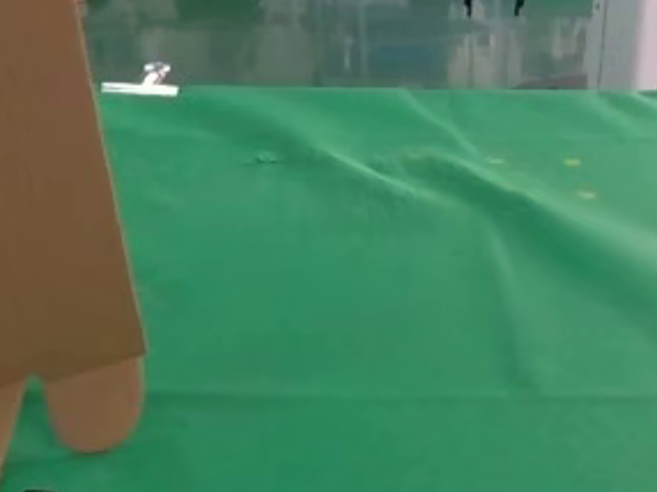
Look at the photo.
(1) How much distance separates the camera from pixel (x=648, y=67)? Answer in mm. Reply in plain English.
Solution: The distance from the camera to pixel (x=648, y=67) is 1857 millimetres.
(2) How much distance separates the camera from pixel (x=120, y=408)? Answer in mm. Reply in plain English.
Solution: The distance from the camera to pixel (x=120, y=408) is 390 millimetres.
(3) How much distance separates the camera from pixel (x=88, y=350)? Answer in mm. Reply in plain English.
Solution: The distance from the camera to pixel (x=88, y=350) is 358 millimetres.
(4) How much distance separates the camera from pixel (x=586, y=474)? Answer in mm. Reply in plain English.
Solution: The distance from the camera to pixel (x=586, y=474) is 388 millimetres.
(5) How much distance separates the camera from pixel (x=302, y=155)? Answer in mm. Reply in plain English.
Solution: The distance from the camera to pixel (x=302, y=155) is 639 millimetres.
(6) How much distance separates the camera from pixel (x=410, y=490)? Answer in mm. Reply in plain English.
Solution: The distance from the camera to pixel (x=410, y=490) is 384 millimetres.
